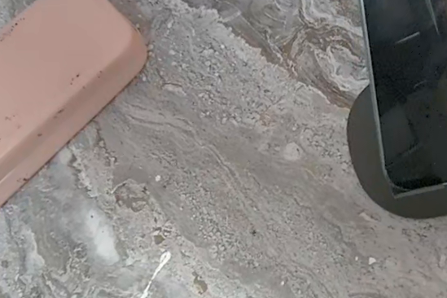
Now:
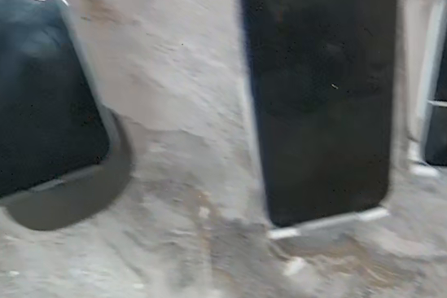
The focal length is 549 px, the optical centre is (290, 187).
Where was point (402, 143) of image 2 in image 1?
out of view
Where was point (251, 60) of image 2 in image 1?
out of view
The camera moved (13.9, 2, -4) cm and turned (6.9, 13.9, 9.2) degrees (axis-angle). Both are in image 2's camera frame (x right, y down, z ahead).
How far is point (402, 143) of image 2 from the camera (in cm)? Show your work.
Match in image 1: out of view, so can't triangulate
Estimated depth ≈ 34.6 cm
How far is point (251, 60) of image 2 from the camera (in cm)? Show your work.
Match in image 1: out of view, so can't triangulate
Estimated depth ≈ 24.1 cm
